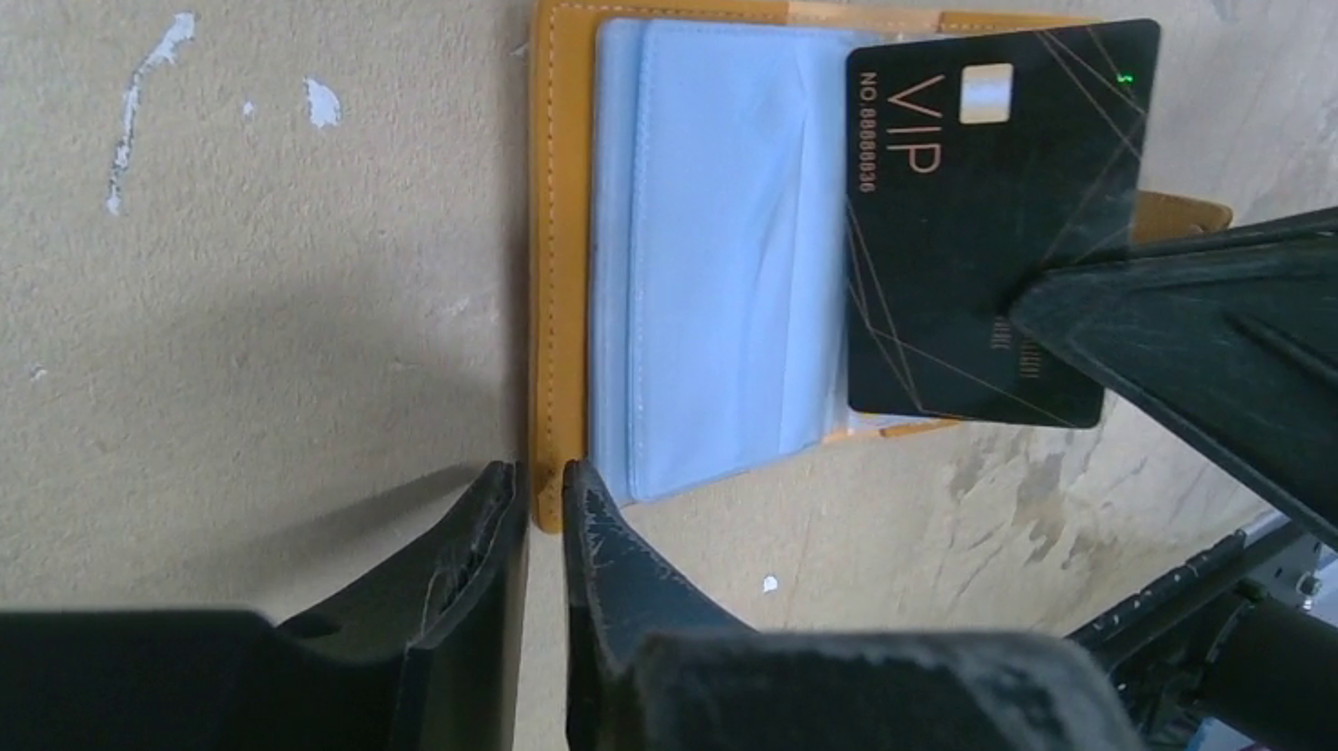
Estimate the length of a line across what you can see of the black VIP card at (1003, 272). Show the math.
Real size: about 8.1 cm
Endpoints: (1003, 35), (1003, 421)
Apparent size = 421 - 35 = 386 px
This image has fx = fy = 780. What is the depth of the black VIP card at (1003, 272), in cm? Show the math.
Distance = focal length * real size / apparent size = 780 * 8.1 / 386 = 16.4 cm
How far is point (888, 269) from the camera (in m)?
0.171
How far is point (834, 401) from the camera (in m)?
0.187
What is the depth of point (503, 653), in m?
0.103
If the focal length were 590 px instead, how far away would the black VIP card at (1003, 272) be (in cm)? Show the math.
Distance = focal length * real size / apparent size = 590 * 8.1 / 386 = 12.4 cm
